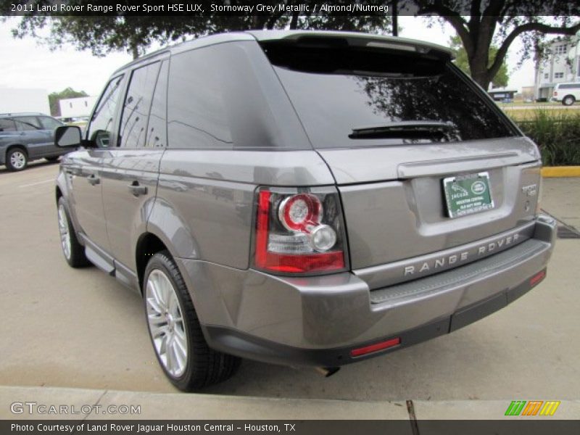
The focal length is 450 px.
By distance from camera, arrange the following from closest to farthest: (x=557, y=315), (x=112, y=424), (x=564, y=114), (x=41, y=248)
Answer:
(x=112, y=424)
(x=557, y=315)
(x=41, y=248)
(x=564, y=114)

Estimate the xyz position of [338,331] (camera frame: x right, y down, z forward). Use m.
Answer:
(0.18, 0.44, 1.74)

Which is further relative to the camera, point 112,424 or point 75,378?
point 75,378

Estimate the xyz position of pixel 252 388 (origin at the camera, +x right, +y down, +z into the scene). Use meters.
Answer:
(-0.21, 0.97, 2.58)

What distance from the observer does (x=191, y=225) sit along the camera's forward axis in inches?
84.0

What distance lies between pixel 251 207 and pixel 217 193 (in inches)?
9.5

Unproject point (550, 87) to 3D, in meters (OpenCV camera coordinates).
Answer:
(35.97, -17.96, 62.62)

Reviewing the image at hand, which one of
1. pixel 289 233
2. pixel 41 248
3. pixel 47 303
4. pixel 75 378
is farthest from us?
pixel 41 248

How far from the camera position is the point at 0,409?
7.80 ft

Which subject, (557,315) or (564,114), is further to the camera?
(564,114)

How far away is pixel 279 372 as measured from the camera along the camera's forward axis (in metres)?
2.73

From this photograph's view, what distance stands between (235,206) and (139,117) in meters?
1.41

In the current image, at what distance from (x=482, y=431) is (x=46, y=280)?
13.2 feet

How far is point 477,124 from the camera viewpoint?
2.48m

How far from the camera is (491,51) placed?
38844mm

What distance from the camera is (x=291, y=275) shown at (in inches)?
69.1

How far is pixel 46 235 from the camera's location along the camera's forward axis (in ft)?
20.6

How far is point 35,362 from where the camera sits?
2.93 m

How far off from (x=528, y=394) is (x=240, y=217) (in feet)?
6.05

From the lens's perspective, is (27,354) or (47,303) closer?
(27,354)

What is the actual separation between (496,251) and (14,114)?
1612 centimetres

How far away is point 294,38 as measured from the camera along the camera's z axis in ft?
6.86

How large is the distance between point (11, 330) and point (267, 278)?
2626 millimetres
